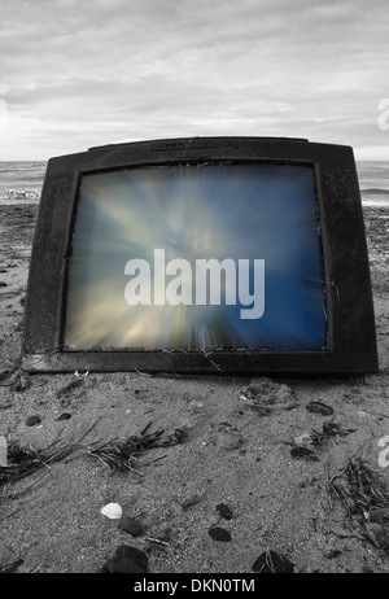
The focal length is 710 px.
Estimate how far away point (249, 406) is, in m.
1.126
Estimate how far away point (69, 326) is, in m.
1.149
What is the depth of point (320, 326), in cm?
111.5
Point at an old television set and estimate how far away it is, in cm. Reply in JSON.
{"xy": [201, 259], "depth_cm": 111.1}
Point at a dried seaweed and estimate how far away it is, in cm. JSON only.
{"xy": [125, 450], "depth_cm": 102.5}
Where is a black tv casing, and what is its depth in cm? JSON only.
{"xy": [212, 361], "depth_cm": 112.1}
